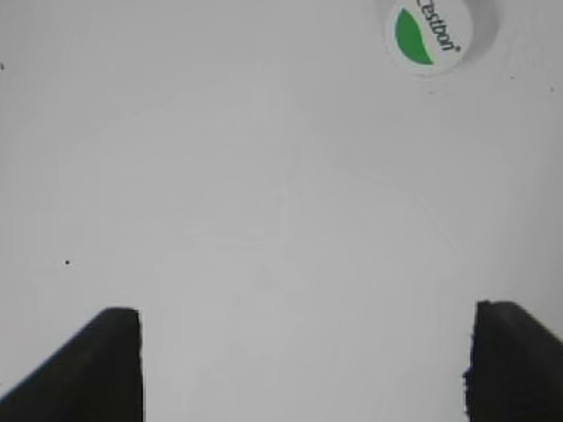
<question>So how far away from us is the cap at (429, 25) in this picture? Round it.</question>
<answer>~24 centimetres</answer>
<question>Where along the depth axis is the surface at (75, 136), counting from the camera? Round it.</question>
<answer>~28 centimetres</answer>
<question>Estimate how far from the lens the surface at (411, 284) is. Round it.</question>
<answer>~27 centimetres</answer>
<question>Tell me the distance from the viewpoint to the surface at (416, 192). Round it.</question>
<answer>~26 centimetres</answer>
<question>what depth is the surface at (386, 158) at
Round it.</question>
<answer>~26 centimetres</answer>
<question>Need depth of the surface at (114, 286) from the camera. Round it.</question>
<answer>~30 centimetres</answer>
